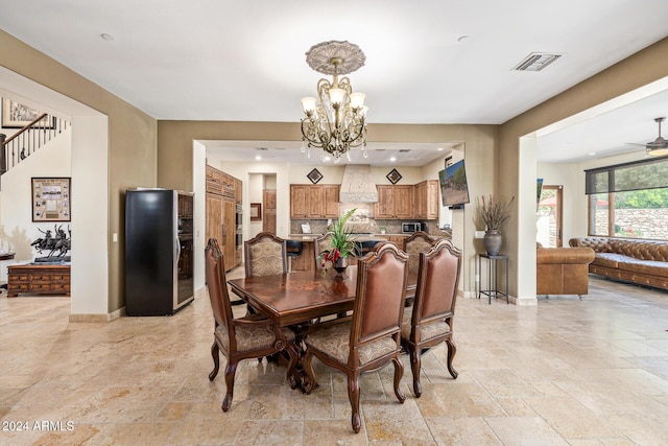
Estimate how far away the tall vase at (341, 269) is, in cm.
278.5
